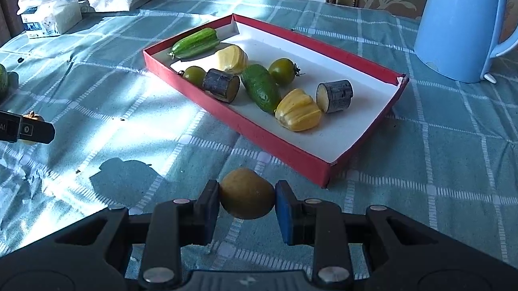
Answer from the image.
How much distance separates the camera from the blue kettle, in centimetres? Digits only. 36
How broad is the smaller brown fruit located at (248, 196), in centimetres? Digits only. 3
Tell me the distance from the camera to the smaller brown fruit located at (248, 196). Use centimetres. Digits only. 13
